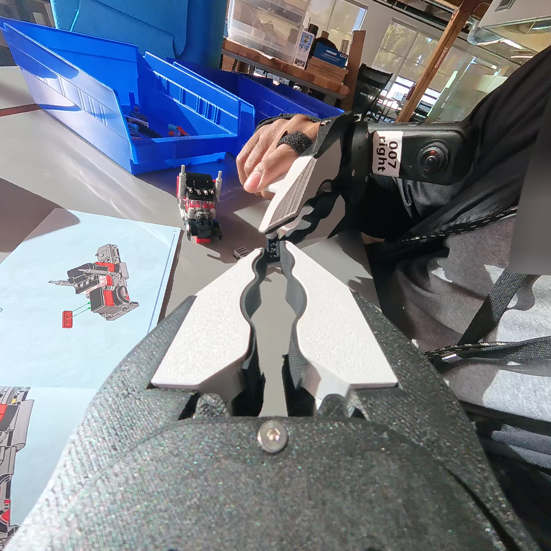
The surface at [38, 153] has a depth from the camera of 31.0 cm.
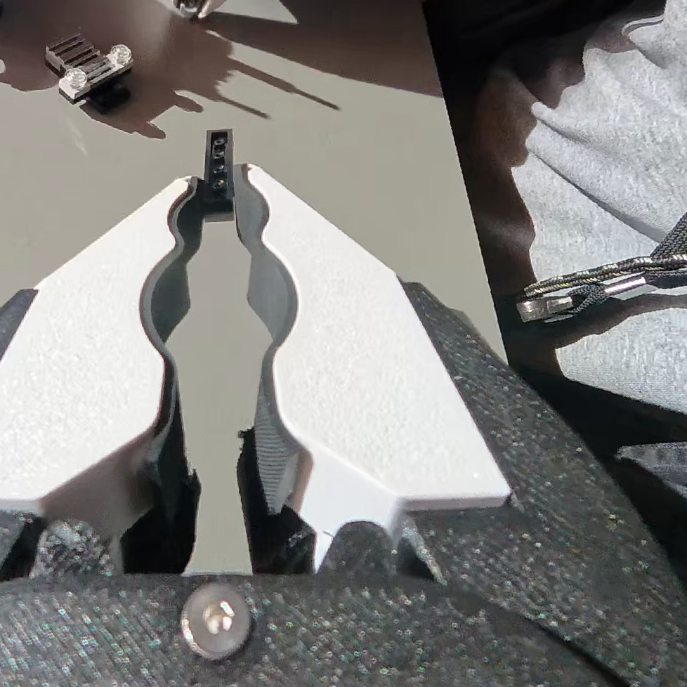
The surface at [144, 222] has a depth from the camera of 10.3 cm.
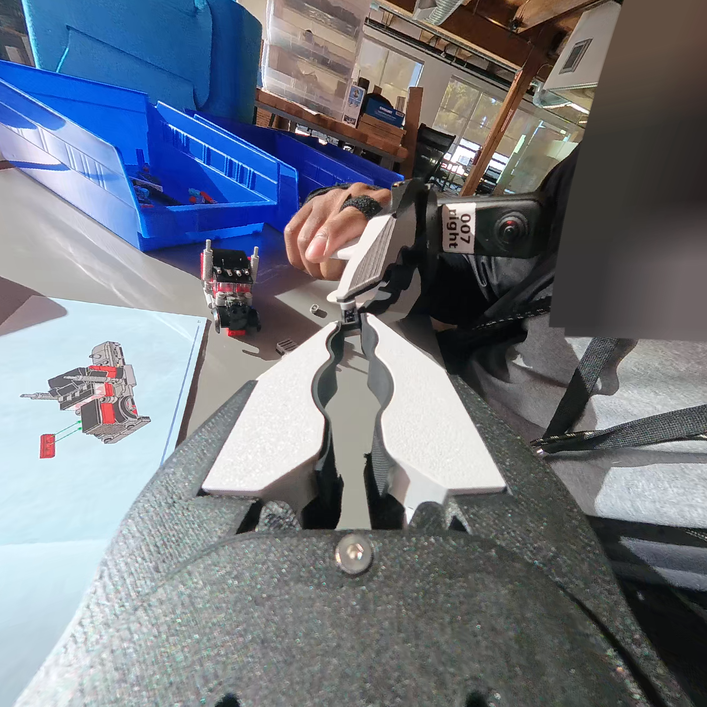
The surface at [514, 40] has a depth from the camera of 499.8 cm.
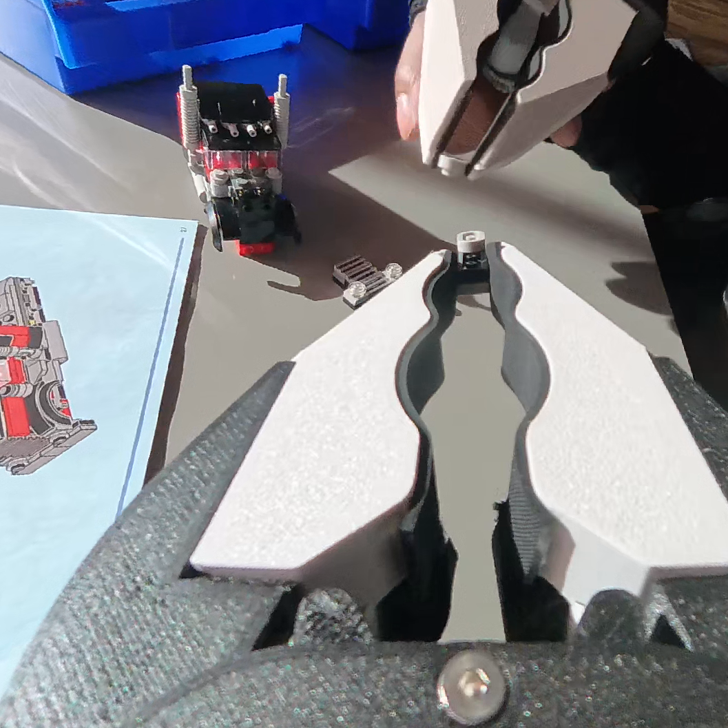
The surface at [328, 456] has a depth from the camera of 8.2 cm.
